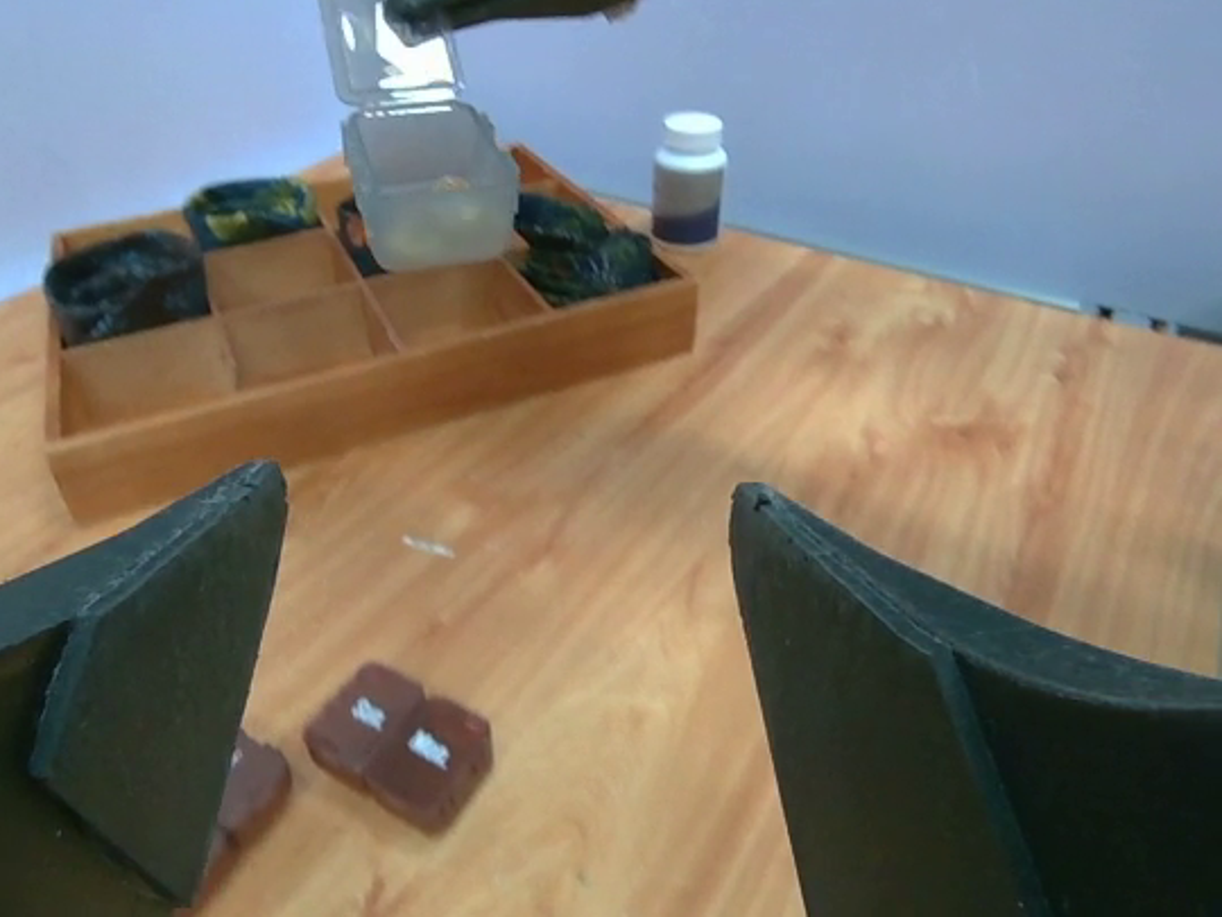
Prompt: The bottle and the small box at (x=435, y=182): which of them is farther from the lens?
Response: bottle

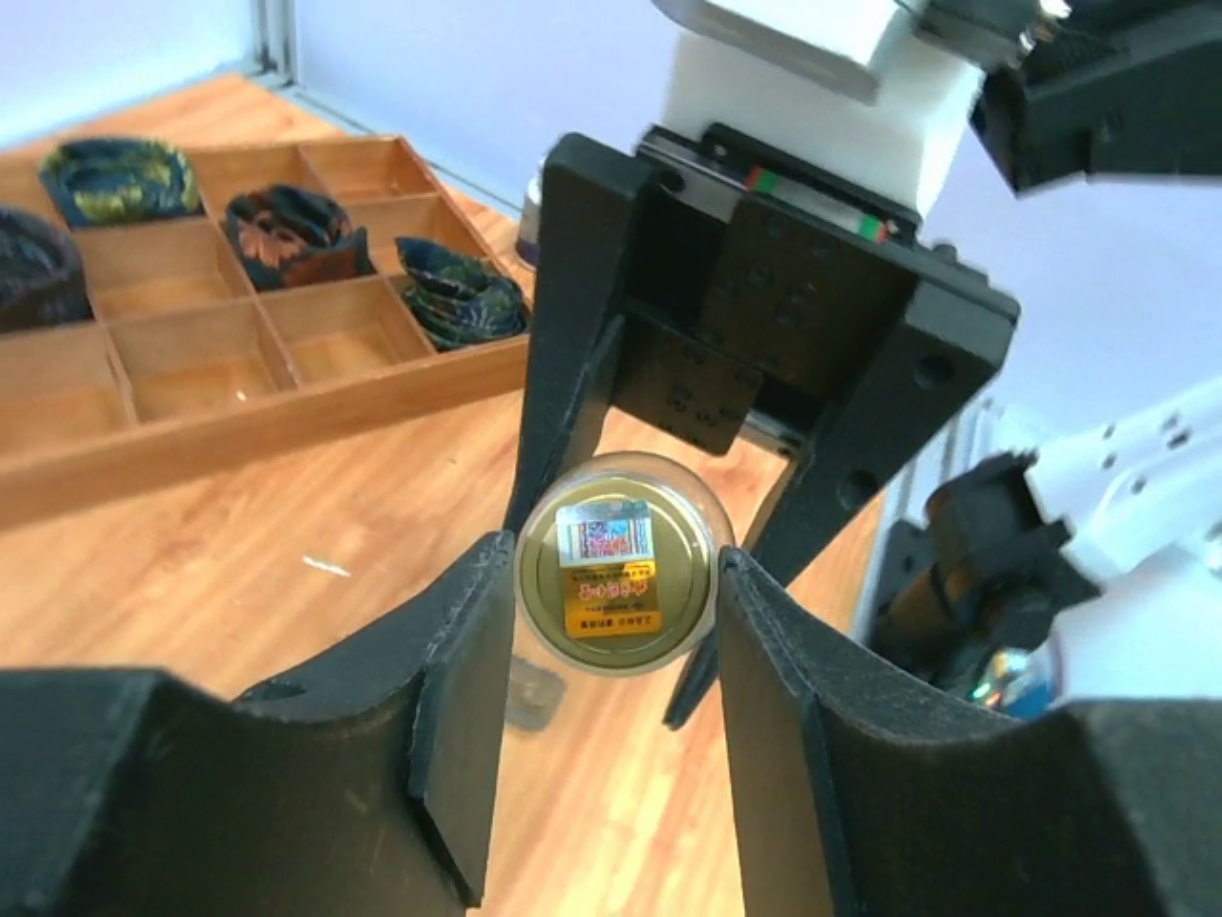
Prompt: The pill bottle at (x=621, y=539) and the dark cloth at (x=291, y=234): which of them is farther from the lens?
Response: dark cloth

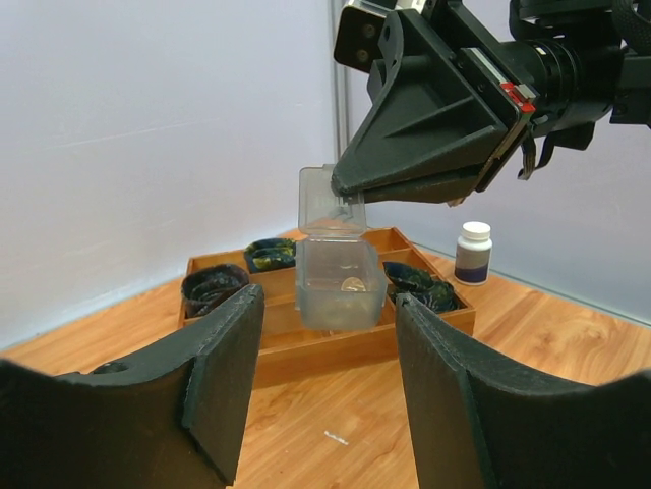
Prompt: The small box at (x=340, y=279) and the bottle: which of them is farther from the lens?
Response: bottle

